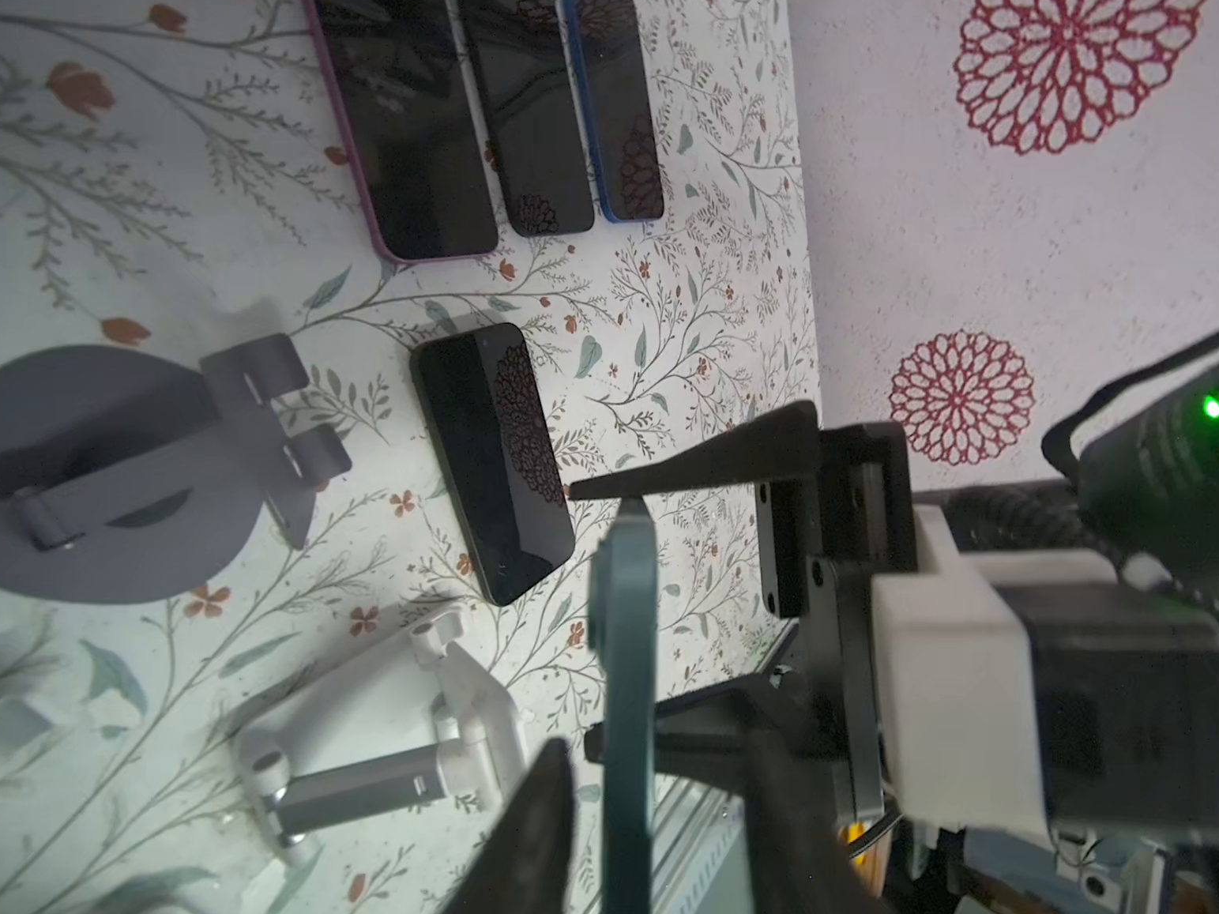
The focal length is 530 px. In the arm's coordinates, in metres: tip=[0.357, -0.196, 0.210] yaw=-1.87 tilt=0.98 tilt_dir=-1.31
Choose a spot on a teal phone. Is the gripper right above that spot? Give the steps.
Teal phone: at (624, 690)
Spot straight below the gripper: (263, 592)
Offset right in the picture ≈ -0.012 m, ignoring height (the point only appears right of the landing spot because of the viewpoint)
Offset up in the picture ≈ 0.017 m, ignoring height (the point only appears below the landing spot because of the viewpoint)
Picture right, in the arm's axes = (cos(yaw), sin(yaw)) = (cos(-1.87), sin(-1.87)) = (-0.295, -0.956)
Picture up, in the arm's axes = (-sin(yaw), cos(yaw)) = (0.956, -0.295)
Move = offset right × picture right + offset up × picture up = -0.012 × (-0.295, -0.956) + 0.017 × (0.956, -0.295) = (0.020, 0.006) m
New position = tip + move = (0.357, -0.196) + (0.020, 0.006) = (0.377, -0.190) m
Length of the move = √(0.020² + 0.006²) = 0.021 m
Lined up (within 0.02 m)? 0.021 ≥ 0.02, so no
